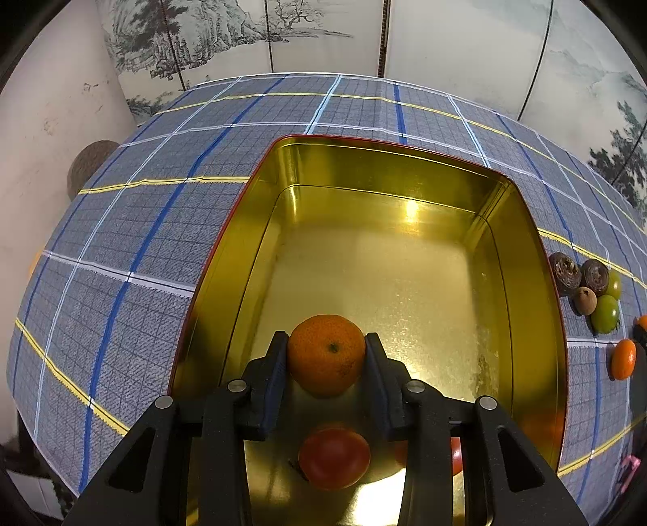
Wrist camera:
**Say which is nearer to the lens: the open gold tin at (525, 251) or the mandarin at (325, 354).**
the mandarin

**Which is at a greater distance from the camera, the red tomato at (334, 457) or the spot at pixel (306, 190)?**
the spot at pixel (306, 190)

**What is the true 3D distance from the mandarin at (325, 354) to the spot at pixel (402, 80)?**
32.6 inches

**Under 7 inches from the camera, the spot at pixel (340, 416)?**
yes

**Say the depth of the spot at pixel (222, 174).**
8.1 inches

